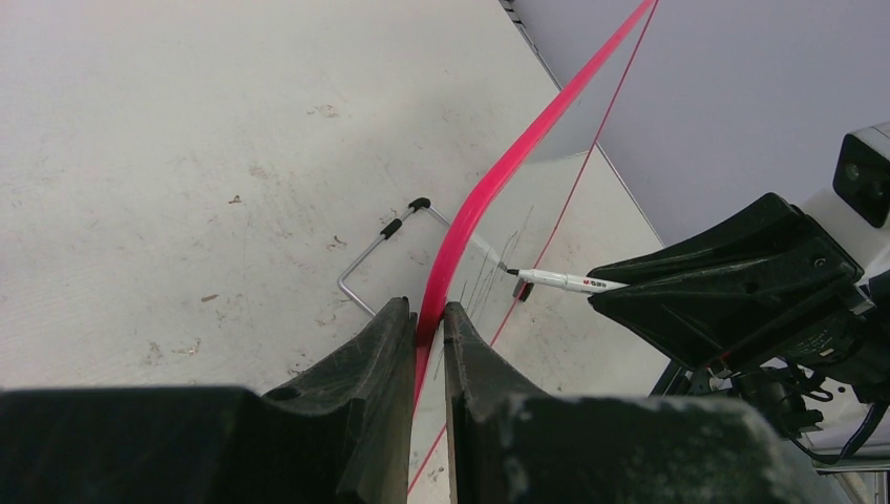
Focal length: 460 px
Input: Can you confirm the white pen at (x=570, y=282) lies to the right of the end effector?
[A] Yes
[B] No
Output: A
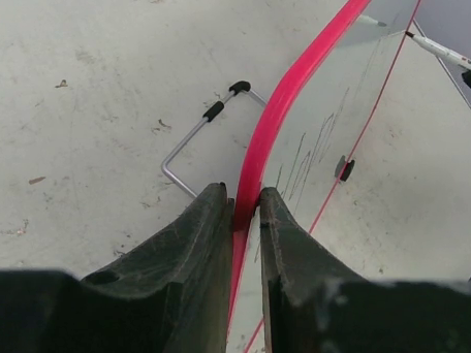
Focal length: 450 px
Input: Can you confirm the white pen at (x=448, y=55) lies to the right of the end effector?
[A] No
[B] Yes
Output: B
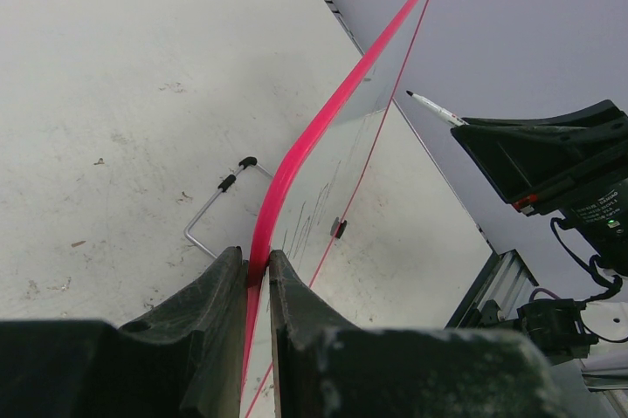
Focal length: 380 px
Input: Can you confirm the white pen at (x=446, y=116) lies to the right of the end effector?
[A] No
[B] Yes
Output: B
